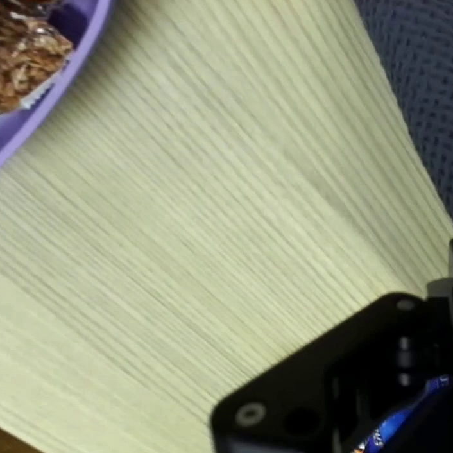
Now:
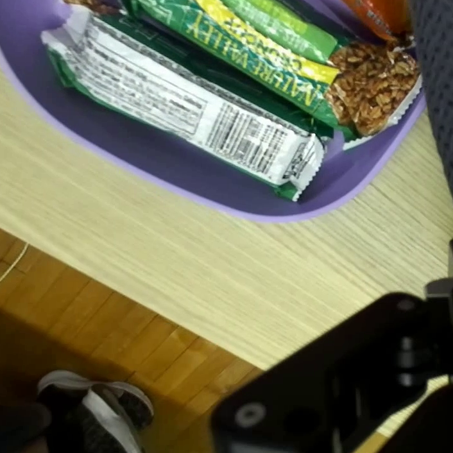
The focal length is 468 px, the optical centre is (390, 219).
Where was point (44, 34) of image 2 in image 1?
out of view
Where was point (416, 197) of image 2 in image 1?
[103, 205]
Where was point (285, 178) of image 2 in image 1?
out of view
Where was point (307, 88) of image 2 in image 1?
out of view
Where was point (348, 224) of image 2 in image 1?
[14, 218]
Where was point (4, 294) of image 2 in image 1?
out of view
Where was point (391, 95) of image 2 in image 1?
[28, 73]
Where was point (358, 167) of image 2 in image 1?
out of view
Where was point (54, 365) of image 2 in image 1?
out of view
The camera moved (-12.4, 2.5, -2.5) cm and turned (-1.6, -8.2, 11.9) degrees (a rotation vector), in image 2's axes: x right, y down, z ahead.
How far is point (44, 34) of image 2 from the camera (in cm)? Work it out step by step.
Match in image 1: out of view, so can't triangulate
Depth by eye ~ 21.0 cm
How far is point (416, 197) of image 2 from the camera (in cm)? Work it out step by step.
Match in image 1: (103, 205)
Lens distortion: small
Corrected for the turn = (103, 205) rotated by (1.6, 8.2, -11.9) degrees = (190, 242)
Disparity in x = 190 - 416 = -226 px
Pixels from centre = 190 - 390 = -200 px
Depth = (focal length * move right - pixels from centre * move ahead) / disparity = (468 * (-12.4) - (-200) * (-2.5)) / (-226) = (-5803.2 - 500) / (-226) = -6303.2 / (-226) = 27.9 cm
